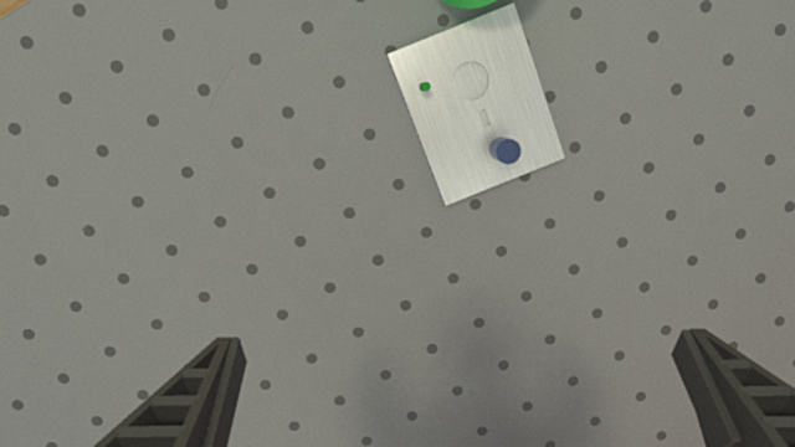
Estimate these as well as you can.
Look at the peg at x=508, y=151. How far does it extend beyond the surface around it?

1 inch.

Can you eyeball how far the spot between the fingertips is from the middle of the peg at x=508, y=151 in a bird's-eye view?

3 inches.

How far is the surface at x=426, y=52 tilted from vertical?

90 degrees.

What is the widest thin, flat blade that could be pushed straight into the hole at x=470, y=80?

1 inch.

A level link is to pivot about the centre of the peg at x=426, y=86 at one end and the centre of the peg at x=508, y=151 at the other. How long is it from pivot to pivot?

3 inches.

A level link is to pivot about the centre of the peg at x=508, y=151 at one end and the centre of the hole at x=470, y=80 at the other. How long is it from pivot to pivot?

2 inches.

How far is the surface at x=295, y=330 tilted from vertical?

90 degrees.

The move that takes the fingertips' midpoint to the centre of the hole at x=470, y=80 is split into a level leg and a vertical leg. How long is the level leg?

3 inches.

